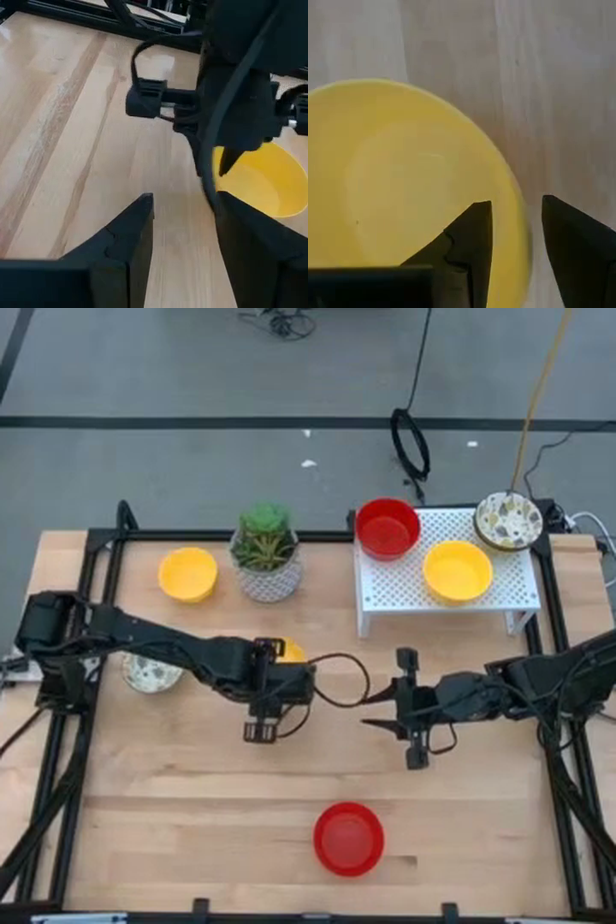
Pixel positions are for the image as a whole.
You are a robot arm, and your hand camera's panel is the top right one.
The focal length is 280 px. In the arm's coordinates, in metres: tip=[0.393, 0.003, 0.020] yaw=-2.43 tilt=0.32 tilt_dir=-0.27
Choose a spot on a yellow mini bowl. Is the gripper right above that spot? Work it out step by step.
Yellow mini bowl: at (366, 188)
Spot straight below the gripper: (517, 194)
Error right in the image ≈ -0.078 m
Error up in the image ≈ 0.000 m
Image right, in the arm's axes = (cos(yaw), sin(yaw)) = (cos(-2.43), sin(-2.43)) = (-0.757, -0.653)
Image up, in the arm's axes = (-sin(yaw), cos(yaw)) = (0.653, -0.757)
Move = error right × image right + error up × image up = -0.078 × (-0.757, -0.653) + 0.000 × (0.653, -0.757) = (0.059, 0.051) m
Goal = tip + move = (0.393, 0.003) + (0.059, 0.051) = (0.452, 0.054) m
Distance to move = √(0.059² + 0.051²) = 0.078 m
Lined up (within 0.02 m)? 0.078 ≥ 0.02, so no
